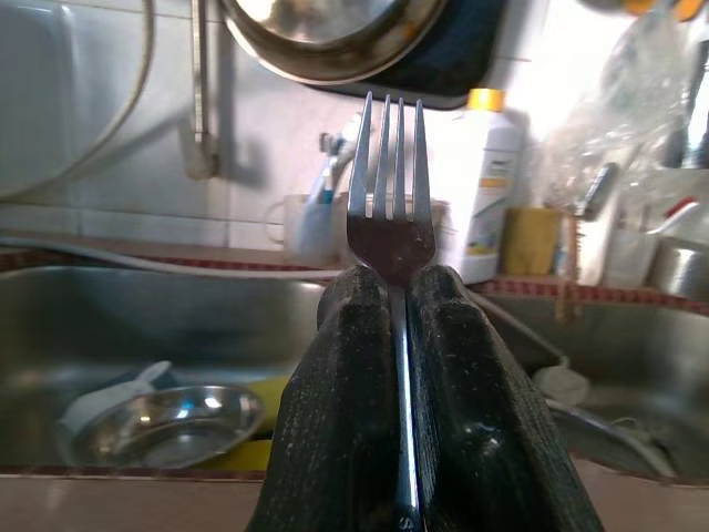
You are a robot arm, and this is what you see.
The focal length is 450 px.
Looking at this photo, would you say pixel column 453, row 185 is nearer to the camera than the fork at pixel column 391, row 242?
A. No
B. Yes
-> A
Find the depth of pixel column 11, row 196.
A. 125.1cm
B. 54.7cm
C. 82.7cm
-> B
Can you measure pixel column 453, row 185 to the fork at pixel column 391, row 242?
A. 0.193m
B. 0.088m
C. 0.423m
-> C
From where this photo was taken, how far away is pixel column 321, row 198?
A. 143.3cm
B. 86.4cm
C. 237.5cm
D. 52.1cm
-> D
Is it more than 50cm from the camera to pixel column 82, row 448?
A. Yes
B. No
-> B
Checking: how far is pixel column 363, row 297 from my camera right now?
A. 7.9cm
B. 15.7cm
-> A
